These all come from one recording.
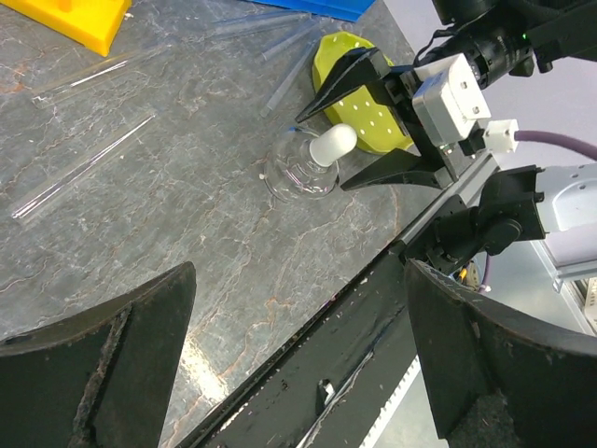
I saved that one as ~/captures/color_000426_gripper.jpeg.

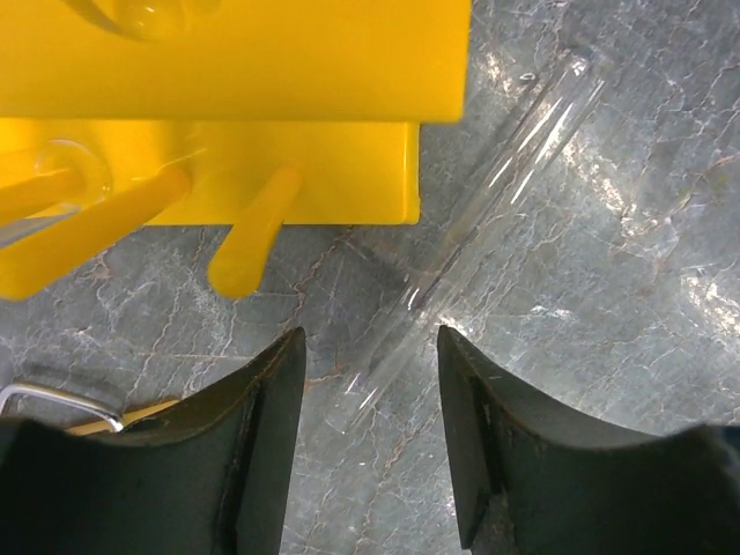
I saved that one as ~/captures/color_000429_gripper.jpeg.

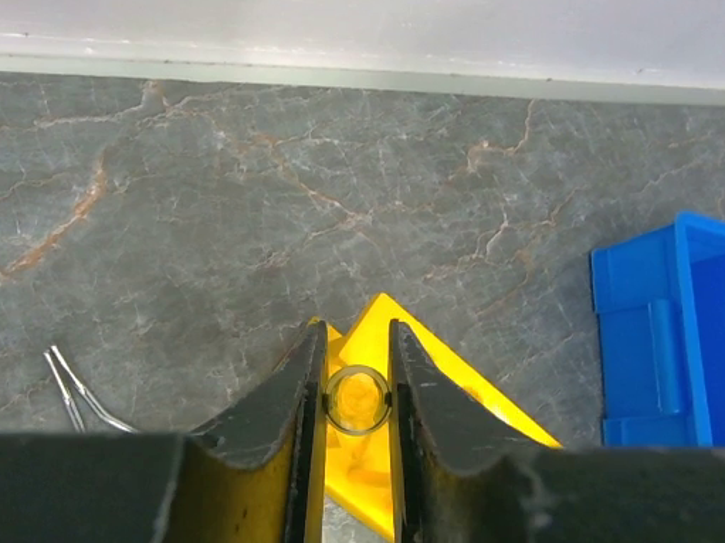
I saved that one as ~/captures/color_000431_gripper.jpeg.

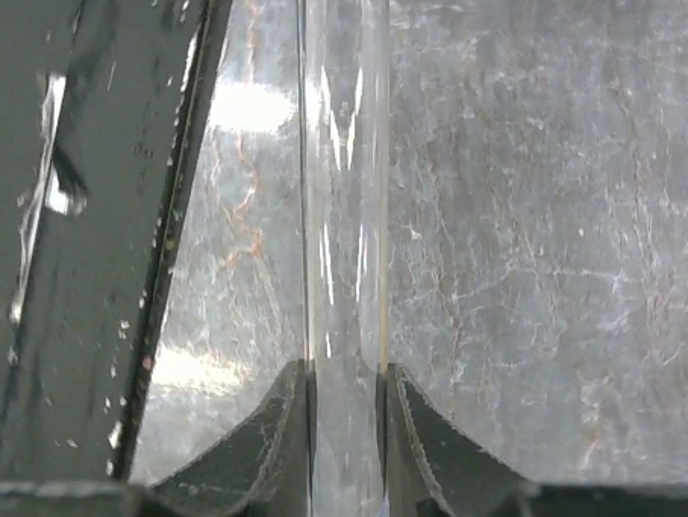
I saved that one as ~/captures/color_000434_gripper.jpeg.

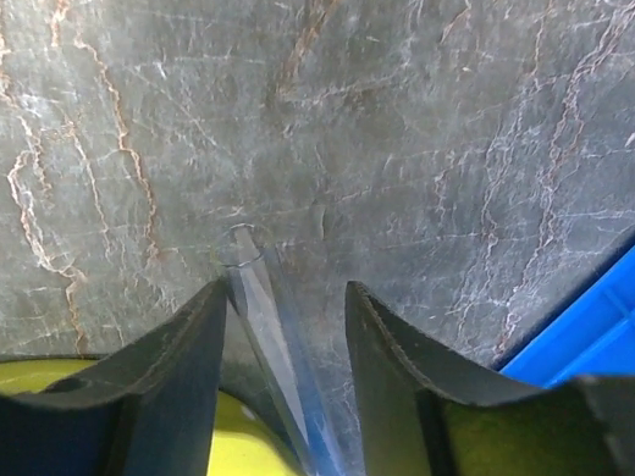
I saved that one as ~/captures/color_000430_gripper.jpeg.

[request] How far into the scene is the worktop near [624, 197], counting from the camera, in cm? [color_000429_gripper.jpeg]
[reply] around 14.8 centimetres
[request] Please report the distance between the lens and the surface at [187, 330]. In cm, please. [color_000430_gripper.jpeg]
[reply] around 10.0 centimetres
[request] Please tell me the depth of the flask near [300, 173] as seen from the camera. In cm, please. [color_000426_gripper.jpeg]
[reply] around 35.2 centimetres
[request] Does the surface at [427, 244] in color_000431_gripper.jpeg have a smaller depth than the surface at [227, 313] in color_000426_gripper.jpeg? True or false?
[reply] false
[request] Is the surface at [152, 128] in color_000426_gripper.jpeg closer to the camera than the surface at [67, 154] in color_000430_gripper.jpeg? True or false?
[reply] false
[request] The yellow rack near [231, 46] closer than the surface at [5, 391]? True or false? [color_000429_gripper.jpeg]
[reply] true
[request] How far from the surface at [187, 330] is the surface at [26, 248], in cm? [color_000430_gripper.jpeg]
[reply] around 6.4 centimetres
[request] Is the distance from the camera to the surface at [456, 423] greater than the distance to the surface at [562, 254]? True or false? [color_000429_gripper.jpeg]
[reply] false
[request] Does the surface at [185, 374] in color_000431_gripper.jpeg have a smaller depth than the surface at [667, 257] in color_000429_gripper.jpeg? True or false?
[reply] false
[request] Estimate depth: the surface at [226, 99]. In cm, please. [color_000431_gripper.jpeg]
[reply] around 35.3 centimetres
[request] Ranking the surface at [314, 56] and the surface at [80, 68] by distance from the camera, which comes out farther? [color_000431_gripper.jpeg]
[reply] the surface at [314, 56]
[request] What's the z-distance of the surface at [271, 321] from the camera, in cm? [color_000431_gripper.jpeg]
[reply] around 33.0 centimetres
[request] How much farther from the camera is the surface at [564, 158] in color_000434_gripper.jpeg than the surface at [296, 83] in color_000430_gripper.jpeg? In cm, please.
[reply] 22.6 centimetres
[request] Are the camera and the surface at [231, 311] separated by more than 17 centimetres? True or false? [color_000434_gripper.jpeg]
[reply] true
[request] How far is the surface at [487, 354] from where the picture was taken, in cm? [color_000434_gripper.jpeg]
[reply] around 33.1 centimetres
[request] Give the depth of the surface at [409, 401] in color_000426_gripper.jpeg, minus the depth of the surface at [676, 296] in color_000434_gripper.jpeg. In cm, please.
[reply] 6.7 centimetres
